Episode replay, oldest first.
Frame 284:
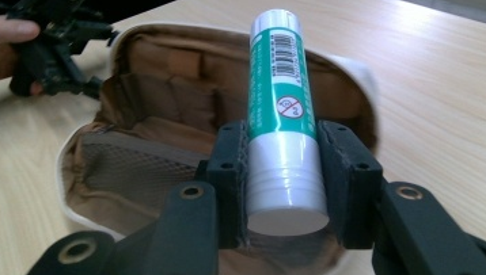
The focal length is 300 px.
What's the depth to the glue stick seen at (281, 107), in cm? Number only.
10.2
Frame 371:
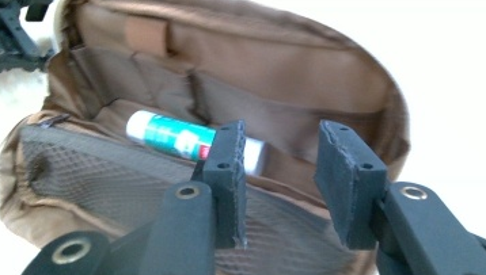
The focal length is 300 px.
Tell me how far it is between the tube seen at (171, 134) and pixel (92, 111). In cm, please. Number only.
8.0
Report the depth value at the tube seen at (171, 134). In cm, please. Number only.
20.0
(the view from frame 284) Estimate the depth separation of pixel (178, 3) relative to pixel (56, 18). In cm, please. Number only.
22.1
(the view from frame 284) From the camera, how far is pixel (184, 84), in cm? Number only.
23.7
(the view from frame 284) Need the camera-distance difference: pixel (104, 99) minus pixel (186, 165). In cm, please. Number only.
6.2
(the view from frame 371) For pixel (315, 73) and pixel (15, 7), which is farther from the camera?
pixel (15, 7)
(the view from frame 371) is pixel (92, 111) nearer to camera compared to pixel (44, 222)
no
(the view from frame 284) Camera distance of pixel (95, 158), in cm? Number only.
22.3
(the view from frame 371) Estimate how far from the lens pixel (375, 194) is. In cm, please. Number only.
7.3
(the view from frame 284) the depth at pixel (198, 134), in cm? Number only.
27.4
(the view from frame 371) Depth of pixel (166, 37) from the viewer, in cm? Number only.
16.0
